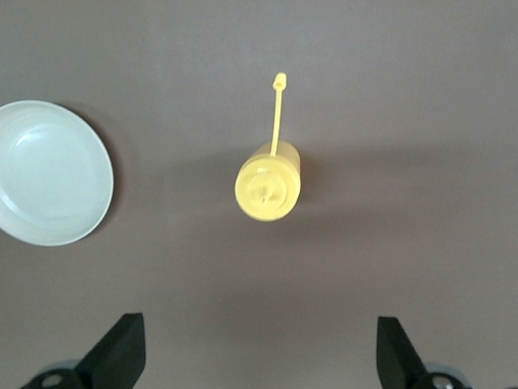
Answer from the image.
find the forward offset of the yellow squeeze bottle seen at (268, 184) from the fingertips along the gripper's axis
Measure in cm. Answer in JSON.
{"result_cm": 21.7}

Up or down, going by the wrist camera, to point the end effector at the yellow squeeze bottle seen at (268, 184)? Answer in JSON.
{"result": "up"}

